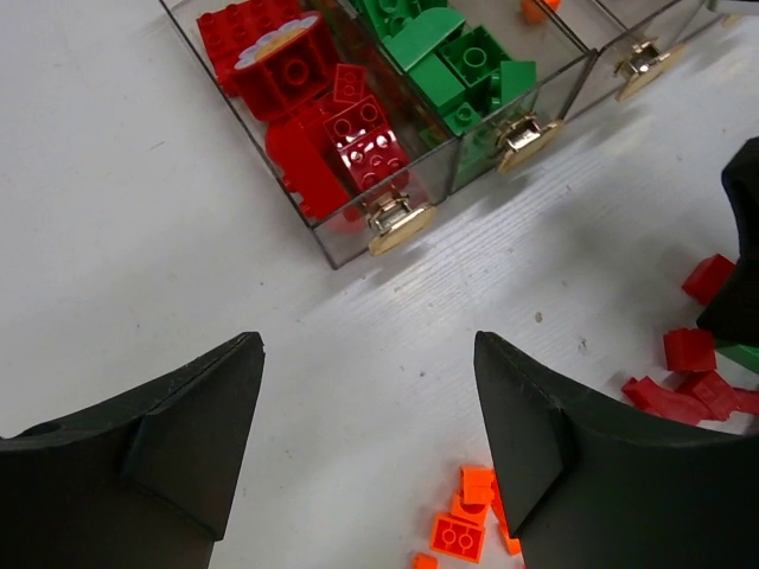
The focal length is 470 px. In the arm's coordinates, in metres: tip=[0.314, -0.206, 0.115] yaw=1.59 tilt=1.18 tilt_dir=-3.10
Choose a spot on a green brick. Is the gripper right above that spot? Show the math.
Green brick: pixel (433, 77)
Going straight down, the gripper lands at: (385, 376)
Offset right in the image ~ 0.030 m
Offset up in the image ~ 0.156 m
Image right, in the arm's axes = (cos(yaw), sin(yaw)) = (cos(1.59), sin(1.59)) = (-0.019, 1.000)
Image up, in the arm's axes = (-sin(yaw), cos(yaw)) = (-1.000, -0.019)
Move = offset right * image right + offset up * image up = 0.030 * (-0.019, 1.000) + 0.156 * (-1.000, -0.019) = (-0.157, 0.027) m
Goal = tip + move = (0.314, -0.206) + (-0.157, 0.027) = (0.157, -0.179) m
Length of the move = sqrt((-0.157)**2 + 0.027**2) = 0.159 m
Lined up (within 0.02 m)? 0.159 >= 0.02, so no
